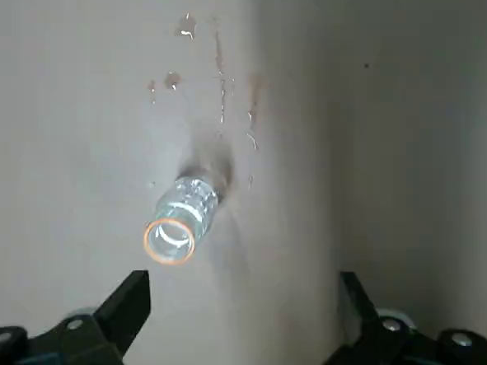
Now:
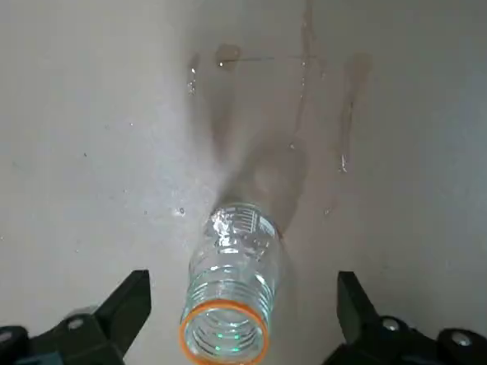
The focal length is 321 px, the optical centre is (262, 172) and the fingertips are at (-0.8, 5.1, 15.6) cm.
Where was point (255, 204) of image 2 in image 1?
[201, 177]
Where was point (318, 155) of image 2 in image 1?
[239, 139]
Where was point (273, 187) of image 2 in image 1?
[212, 164]
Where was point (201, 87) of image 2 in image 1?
[158, 101]
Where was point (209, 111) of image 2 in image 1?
[165, 116]
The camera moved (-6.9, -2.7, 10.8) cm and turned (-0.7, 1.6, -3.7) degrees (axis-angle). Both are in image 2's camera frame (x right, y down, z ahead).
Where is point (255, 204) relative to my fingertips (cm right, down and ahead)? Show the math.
Same point in image 1: (201, 177)
Lens distortion: small
Without the rotation = (201, 177) rotated by (0.7, -1.6, 3.7) degrees = (192, 169)
Parallax in x = 192 − 255 = -63 px
Pixels from centre = 192 − 262 = -70 px
Depth = (focal length × move right − pixels from centre × move ahead) / parallax = (321 × (-6.9) − (-70) × 10.8) / (-63) = (-2214.9 − (-756)) / (-63) = -1458.9 / (-63) = 23.2 cm
Right of the camera = (x − centre x) × depth / focal length = (255 − 262) × 23.2 / 321 = -0.5 cm
Down from the camera = (y − centre y) × depth / focal length = (204 − 172) × 23.2 / 321 = 2.3 cm
From the fingertips = (right, down, depth) − fingertips = (-0.5, 2.3, 23.2) − (-0.8, 5.1, 15.6) = (0.3, -2.8, 7.6) cm
Between the fingers? no
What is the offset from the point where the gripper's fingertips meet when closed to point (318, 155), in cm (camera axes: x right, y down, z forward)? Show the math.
Same point in image 1: (239, 139)
Lens distortion: small
Without the rotation = (239, 139) rotated by (0.7, -1.6, 3.7) degrees = (232, 133)
Parallax in x = 232 − 318 = -86 px
Pixels from centre = 232 − 262 = -30 px
Depth = (focal length × move right − pixels from centre × move ahead) / parallax = (321 × (-6.9) − (-30) × 10.8) / (-86) = (-2214.9 − (-324)) / (-86) = -1890.9 / (-86) = 22.0 cm
Right of the camera = (x − centre x) × depth / focal length = (318 − 262) × 22.0 / 321 = 3.8 cm
Down from the camera = (y − centre y) × depth / focal length = (155 − 172) × 22.0 / 321 = -1.2 cm
From the fingertips = (right, down, depth) − fingertips = (3.8, -1.2, 22.0) − (-0.8, 5.1, 15.6) = (4.6, -6.3, 6.4) cm
Between the fingers? no
